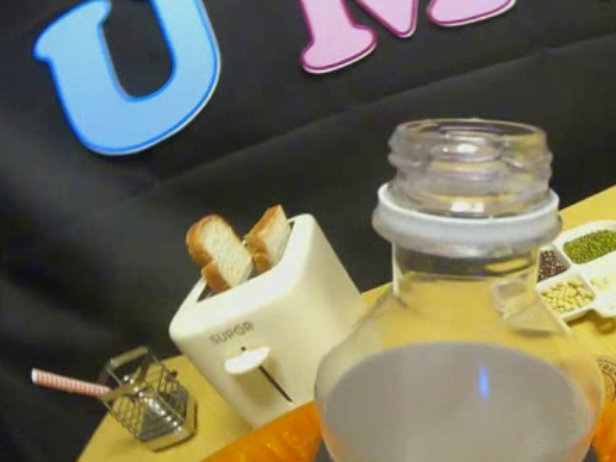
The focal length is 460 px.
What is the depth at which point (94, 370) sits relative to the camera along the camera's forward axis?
28.43 inches

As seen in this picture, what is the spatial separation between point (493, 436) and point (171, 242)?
2.107 feet

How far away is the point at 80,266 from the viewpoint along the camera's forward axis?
0.68m

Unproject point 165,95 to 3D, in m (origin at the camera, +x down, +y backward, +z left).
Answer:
(-0.214, -0.626, 0.220)

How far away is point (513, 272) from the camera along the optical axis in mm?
77

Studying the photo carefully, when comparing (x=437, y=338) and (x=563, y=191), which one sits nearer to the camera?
(x=437, y=338)

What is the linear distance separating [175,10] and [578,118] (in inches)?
26.21

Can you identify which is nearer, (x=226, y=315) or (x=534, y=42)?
(x=226, y=315)

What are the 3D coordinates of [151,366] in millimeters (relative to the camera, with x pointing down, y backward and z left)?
(158, -447, 174)

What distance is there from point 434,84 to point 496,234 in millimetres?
609

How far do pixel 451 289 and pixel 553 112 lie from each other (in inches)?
26.59

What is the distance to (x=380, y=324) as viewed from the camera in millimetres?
95

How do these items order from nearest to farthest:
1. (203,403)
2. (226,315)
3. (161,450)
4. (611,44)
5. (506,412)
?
(506,412)
(226,315)
(161,450)
(203,403)
(611,44)

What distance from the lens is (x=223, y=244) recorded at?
38.7 cm

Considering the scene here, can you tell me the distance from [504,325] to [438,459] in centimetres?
3.4

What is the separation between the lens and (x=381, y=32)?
59.8cm

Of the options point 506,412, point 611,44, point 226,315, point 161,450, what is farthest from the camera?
point 611,44

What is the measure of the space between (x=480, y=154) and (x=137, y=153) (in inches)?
25.48

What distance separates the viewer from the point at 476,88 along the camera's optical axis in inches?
24.08

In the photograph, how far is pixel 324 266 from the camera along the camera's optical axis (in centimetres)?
34.8

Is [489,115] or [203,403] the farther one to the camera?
[489,115]

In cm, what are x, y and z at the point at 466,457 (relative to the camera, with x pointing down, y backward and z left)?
(5.1, -7.6, -2.7)

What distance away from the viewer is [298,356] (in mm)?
293
